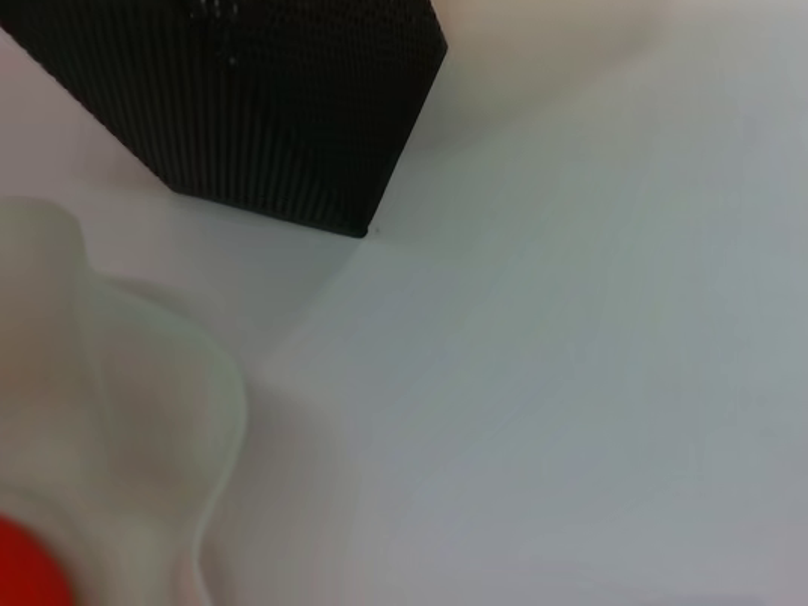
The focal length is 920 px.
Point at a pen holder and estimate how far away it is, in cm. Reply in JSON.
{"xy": [228, 50], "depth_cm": 19.3}
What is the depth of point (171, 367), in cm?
24.6
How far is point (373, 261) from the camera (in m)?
0.268
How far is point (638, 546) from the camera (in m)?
0.215
